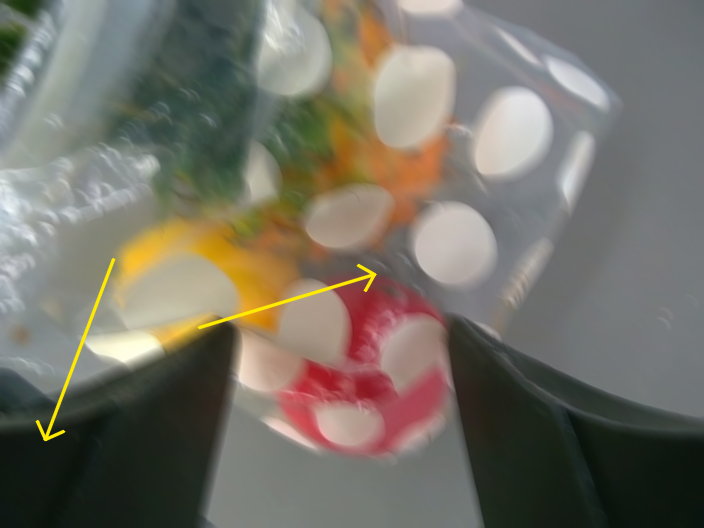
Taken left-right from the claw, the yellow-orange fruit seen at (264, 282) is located 0.02m to the left.
